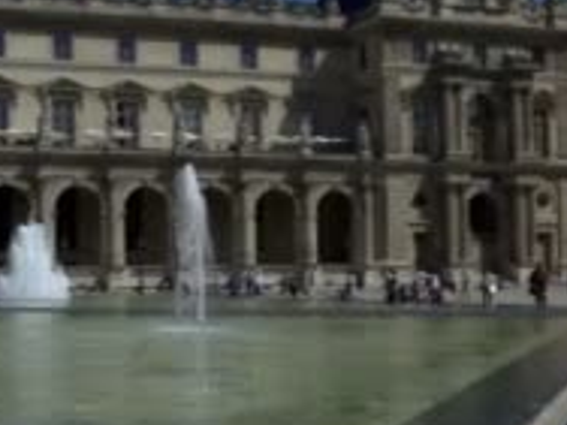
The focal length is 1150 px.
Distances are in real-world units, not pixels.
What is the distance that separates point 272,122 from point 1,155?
14.3 metres

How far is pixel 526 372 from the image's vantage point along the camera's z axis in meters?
8.38

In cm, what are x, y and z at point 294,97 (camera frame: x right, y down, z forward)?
(40, -540, 5559)

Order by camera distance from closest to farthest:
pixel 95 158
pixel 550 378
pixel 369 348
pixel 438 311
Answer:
pixel 550 378 < pixel 369 348 < pixel 438 311 < pixel 95 158

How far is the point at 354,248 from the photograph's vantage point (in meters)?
53.3

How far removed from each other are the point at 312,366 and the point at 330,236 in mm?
47284

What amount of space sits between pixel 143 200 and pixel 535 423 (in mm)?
48194

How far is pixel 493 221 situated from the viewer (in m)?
58.1

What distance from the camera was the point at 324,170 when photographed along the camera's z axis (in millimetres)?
52468

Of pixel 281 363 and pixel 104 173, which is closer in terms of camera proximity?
pixel 281 363

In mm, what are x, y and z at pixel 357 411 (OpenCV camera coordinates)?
(446, 1230, 7195)

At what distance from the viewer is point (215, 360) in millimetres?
11526

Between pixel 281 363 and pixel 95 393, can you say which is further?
pixel 281 363

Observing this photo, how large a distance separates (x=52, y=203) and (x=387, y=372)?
38264mm

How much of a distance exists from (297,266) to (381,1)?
13.0m

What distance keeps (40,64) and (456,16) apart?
19.9 metres

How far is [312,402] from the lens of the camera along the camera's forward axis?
25.4 ft

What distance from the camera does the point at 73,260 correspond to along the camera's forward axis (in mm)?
49917

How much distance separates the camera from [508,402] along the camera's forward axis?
6329 millimetres

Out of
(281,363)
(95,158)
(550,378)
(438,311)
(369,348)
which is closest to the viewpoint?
(550,378)

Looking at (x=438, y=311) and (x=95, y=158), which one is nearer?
(x=438, y=311)

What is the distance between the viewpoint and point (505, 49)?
58.3 m

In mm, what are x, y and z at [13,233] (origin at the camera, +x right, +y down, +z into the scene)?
(-11682, 895, 49030)
